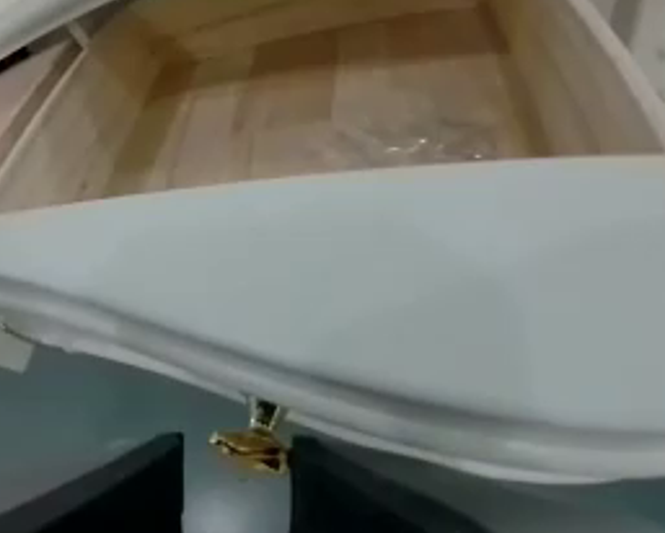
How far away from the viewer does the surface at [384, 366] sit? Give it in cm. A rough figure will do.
approximately 7cm
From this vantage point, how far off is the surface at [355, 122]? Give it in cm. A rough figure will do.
approximately 24cm
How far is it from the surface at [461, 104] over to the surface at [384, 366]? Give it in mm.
approximately 212mm
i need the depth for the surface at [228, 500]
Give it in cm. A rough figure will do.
approximately 73cm
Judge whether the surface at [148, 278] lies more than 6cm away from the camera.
yes
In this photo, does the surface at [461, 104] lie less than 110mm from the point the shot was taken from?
no
